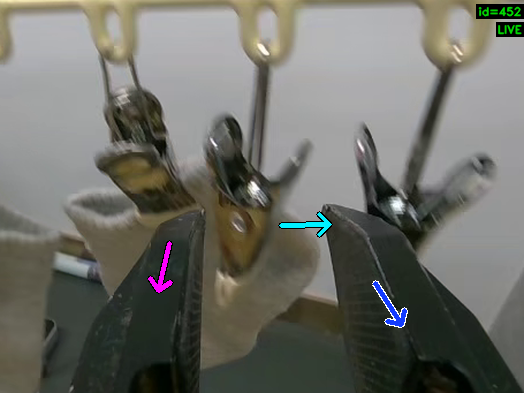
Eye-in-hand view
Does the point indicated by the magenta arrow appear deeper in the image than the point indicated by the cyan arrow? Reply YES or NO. NO
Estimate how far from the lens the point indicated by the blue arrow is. around 6.7 cm
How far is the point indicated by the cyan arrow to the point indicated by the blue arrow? around 4.1 cm
